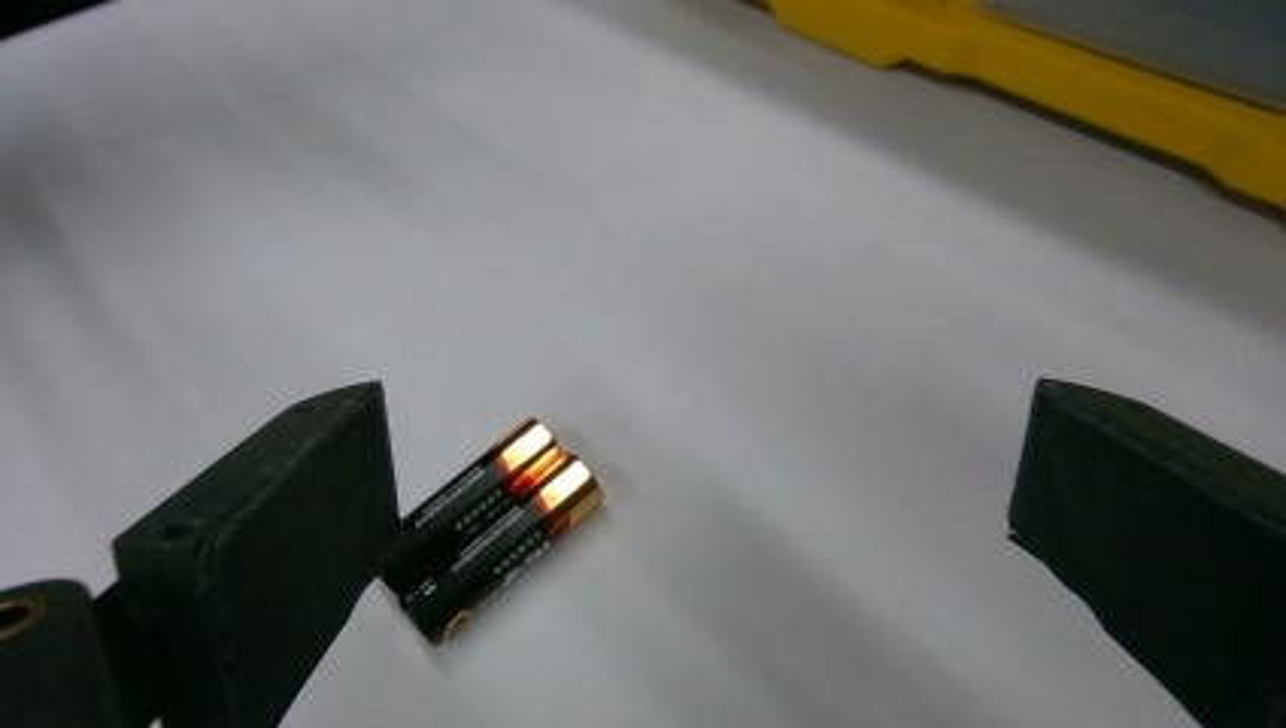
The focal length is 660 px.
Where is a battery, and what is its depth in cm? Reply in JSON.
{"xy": [517, 541], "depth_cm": 14.8}
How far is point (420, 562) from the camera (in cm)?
14.4
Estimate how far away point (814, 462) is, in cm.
16.1
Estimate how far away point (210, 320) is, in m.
0.205
